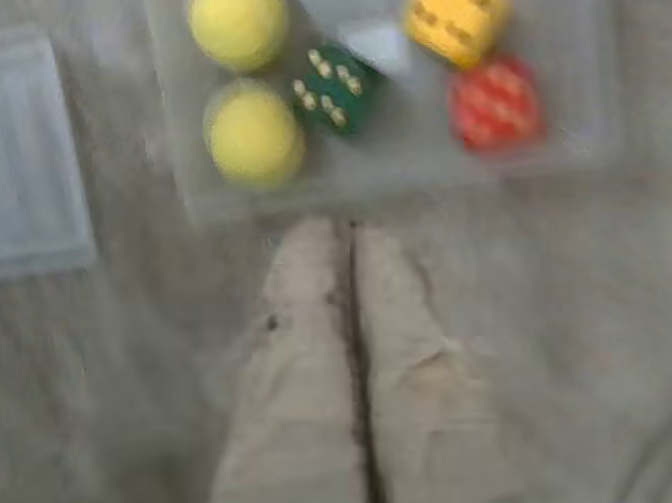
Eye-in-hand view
In a mirror-image copy of this picture, where would the dark green die located at 337,86 be relative to the red die located at 495,96: left or right?

right

Which side of the red die located at 495,96 is the midpoint between the dark green die located at 337,86 and the red die located at 495,96, right or left?

left

To protect a centred gripper from the yellow die located at 459,6, on which side should a bumper pad go, left or right?

right

